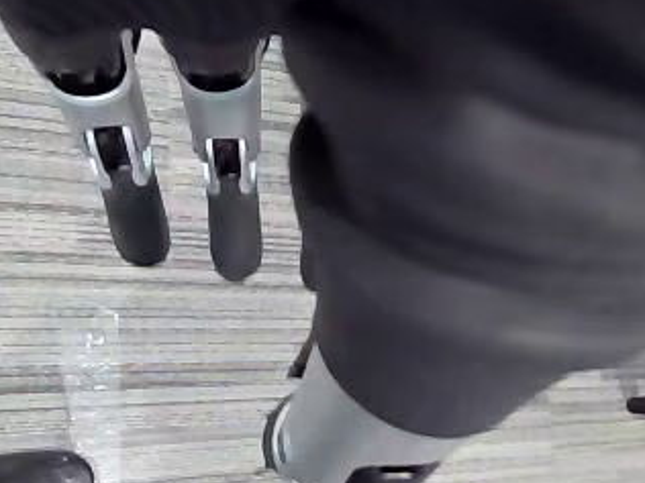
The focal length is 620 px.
Prompt: Tell me how much more distant the spot at (72, 168) is than the spot at (425, 386). Use a full sentence.
Response: The extra depth of the spot at (72, 168) over the spot at (425, 386) is 0.529 m.

Prompt: does the spot at (64, 172) sit closer to the lens than the spot at (17, 481) does
(Y/N)
Response: N

Prompt: Can you estimate how far the spot at (72, 168) is from the spot at (96, 443)? Use a full sentence.
Response: As the crow flies, the spot at (96, 443) to the spot at (72, 168) is 0.259 m.

Prompt: what depth is the spot at (270, 292) at
Use a full sentence.
Response: From the viewpoint of this photo, the spot at (270, 292) is 0.654 m away.

Prompt: What distance is the spot at (96, 443) from the camera at? Use a full sentence.
Response: The depth at the spot at (96, 443) is 0.542 m.

Prompt: What depth does the camera see the spot at (150, 341) at? Use a full sentence.
Response: The camera is separated from the spot at (150, 341) by 0.588 m.

Prompt: Using depth, how far is the spot at (17, 481) from the spot at (425, 386)? Use a full sentence.
Response: Measured point to point, the spot at (17, 481) and the spot at (425, 386) are 0.541 m apart.

